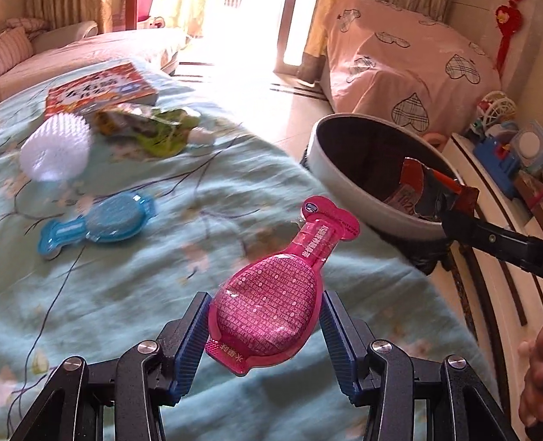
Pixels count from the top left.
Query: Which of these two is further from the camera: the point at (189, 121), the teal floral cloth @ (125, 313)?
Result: It's the point at (189, 121).
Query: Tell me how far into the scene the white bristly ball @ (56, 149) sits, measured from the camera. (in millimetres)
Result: 180 mm or so.
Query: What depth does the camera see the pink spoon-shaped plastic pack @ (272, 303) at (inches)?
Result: Roughly 4.1 in.
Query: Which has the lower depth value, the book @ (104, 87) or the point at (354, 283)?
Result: The point at (354, 283) is closest.
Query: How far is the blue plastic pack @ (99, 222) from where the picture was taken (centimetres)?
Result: Its depth is about 16.9 cm.
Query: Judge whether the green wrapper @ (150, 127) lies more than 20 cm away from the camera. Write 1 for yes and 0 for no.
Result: 1
